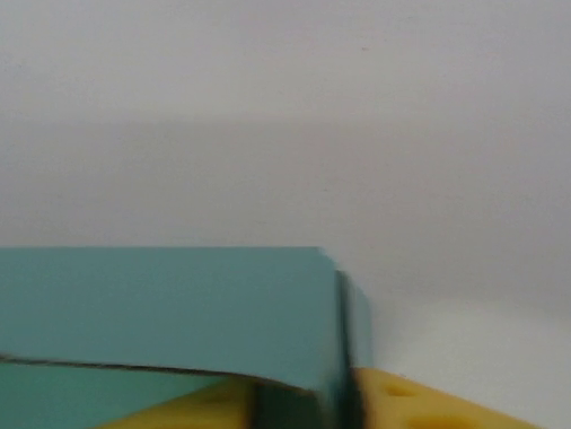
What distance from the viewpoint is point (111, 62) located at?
0.256m

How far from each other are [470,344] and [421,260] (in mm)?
41

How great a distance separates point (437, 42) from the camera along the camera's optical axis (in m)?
0.215

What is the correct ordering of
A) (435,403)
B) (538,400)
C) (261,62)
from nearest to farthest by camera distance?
(435,403), (538,400), (261,62)

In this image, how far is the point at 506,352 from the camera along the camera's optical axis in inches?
6.94

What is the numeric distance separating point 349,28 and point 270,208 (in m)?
0.102

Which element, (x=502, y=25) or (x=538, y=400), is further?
(x=502, y=25)

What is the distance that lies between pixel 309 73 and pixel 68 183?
142mm

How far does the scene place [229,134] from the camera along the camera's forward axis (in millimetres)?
228

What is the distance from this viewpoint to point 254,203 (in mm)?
216

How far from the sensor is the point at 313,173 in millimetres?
213

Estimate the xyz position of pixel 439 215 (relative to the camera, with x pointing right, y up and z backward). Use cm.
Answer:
(6.9, 0.0, -19.6)

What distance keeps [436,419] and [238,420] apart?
0.106 ft

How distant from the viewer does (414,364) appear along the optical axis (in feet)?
0.601

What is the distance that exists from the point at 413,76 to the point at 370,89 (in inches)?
0.85

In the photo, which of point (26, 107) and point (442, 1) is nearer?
point (442, 1)

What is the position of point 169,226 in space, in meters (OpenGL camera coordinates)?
(-0.058, -0.006, -0.223)

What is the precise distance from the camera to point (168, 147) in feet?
0.769

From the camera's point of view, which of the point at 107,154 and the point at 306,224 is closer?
the point at 306,224

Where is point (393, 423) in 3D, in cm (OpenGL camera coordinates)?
(1.7, -3.3, -6.7)

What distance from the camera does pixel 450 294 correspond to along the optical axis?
187 millimetres

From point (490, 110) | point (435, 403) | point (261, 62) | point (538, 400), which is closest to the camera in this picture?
point (435, 403)

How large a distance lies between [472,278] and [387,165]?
0.208 ft
